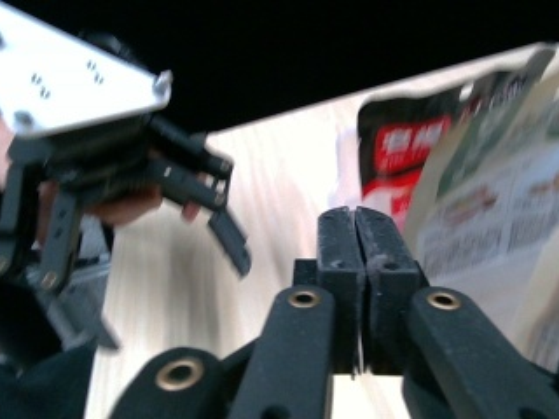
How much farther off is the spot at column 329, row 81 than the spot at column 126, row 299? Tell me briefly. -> It's 580 millimetres farther away.
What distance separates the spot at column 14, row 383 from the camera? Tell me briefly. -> About 318 millimetres from the camera.
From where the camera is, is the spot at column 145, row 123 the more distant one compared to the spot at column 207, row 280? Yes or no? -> no
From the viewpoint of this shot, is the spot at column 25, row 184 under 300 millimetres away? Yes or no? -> yes
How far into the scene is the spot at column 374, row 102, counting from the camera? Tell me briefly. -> Somewhere near 176 millimetres.
